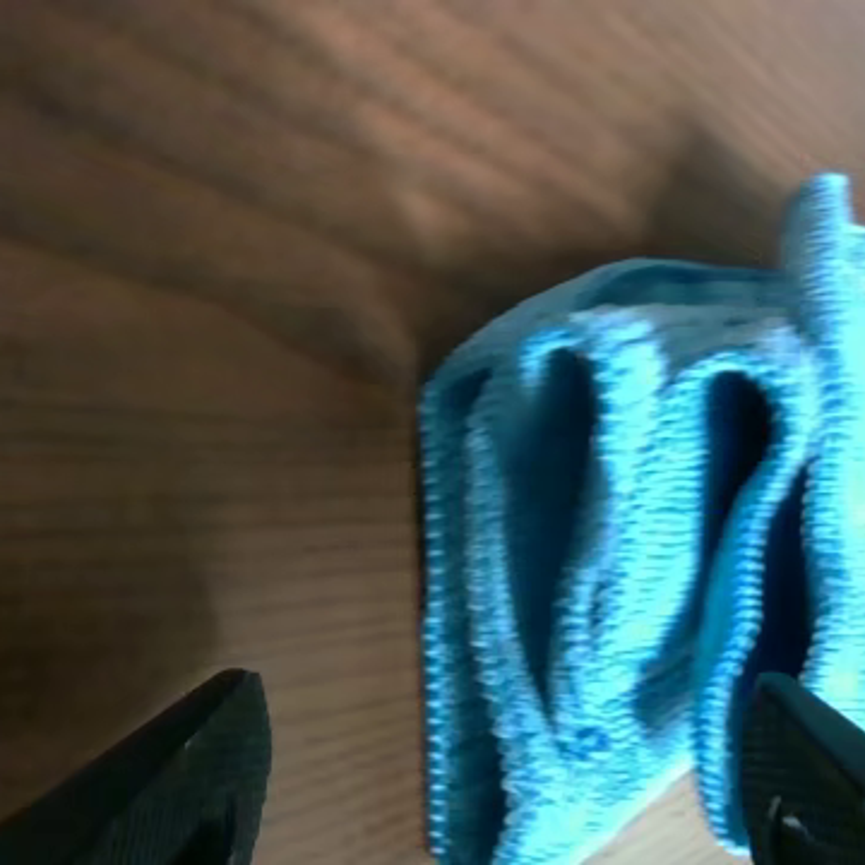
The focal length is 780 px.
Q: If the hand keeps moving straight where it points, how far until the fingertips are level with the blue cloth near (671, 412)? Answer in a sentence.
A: Moving straight along its axis, the tool tip reaches the level of the blue cloth near (671, 412) after 4 centimeters.
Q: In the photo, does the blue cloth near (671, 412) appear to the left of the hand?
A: no
